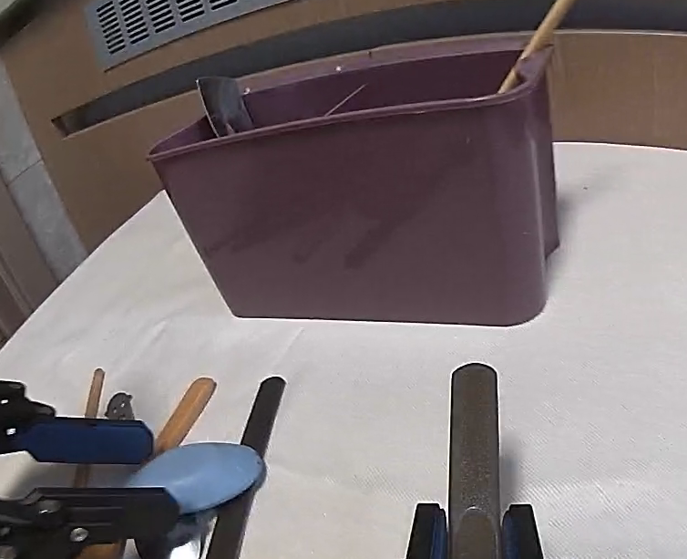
Operator: How far is the point at (257, 408) to the purple caddy @ (374, 213)?
Robot: Approximately 98 mm.
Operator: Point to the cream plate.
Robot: I don't see the cream plate anywhere in the frame.
